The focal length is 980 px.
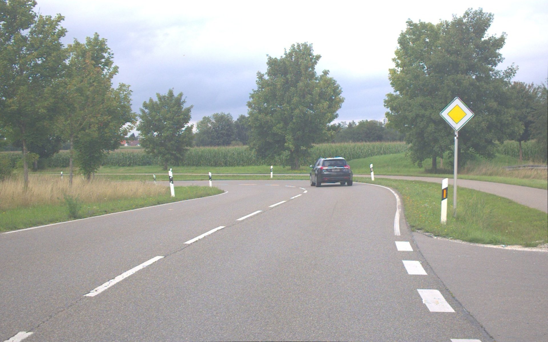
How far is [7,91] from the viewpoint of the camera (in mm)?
33064

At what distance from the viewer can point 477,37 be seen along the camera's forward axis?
6819 centimetres

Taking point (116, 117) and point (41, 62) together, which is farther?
point (116, 117)

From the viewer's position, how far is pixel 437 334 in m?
8.29

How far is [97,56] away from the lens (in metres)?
42.2

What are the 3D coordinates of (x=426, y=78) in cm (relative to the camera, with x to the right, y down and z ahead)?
(1052, -603, 6669)

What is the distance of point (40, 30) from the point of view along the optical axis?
110 ft

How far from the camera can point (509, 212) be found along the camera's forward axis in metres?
28.4

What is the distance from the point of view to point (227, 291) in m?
10.7

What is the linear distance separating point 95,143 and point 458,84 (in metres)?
26.5

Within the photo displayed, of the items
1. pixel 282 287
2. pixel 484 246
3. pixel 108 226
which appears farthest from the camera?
pixel 108 226

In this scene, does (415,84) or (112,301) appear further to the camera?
(415,84)

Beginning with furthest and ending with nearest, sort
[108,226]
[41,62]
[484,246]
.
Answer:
[41,62], [108,226], [484,246]

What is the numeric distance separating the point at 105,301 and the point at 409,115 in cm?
6004

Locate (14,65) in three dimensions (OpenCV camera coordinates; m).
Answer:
(-8.69, -3.41, 33.02)

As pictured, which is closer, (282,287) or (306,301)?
(306,301)

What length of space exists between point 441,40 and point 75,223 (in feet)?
172

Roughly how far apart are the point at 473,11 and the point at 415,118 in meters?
8.23

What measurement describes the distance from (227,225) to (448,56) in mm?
49843

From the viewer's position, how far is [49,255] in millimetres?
13877

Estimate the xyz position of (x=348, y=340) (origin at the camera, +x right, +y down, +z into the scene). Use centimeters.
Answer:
(63, 141, 804)

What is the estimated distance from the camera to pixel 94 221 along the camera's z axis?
21.2 m

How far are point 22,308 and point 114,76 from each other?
129 feet
